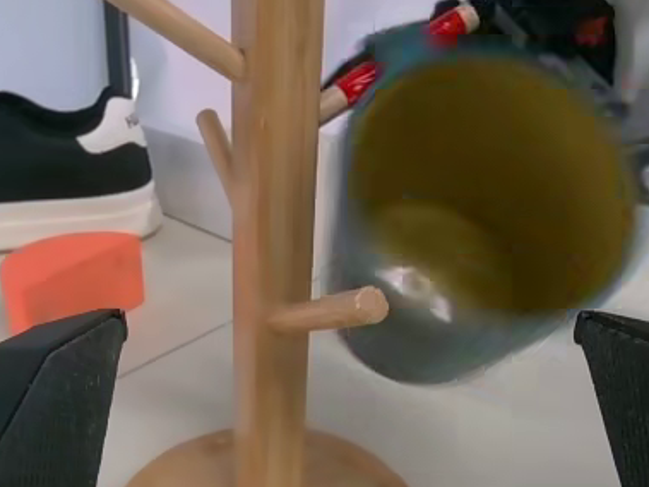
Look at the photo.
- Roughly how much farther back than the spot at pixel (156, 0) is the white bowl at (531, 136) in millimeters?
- no white bowl in this image
- Point to a post, then give the depth in millimeters.
- (271, 213), 194 mm
- Give an estimate of the distance between the orange block at (74, 278) and the spot at pixel (40, 220). [millimeters]
- 127 mm
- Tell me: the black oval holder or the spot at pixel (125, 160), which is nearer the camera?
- no black oval holder in this image
